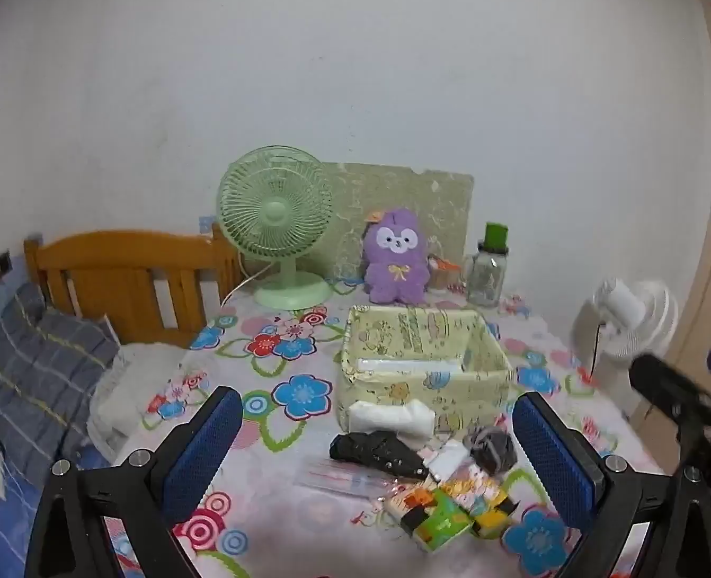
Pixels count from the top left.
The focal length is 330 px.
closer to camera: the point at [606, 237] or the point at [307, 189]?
point at [307, 189]
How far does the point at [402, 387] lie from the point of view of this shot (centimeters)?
33
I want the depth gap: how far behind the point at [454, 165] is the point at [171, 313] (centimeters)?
15
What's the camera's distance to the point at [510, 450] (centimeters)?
30
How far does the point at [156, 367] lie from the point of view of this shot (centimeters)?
57
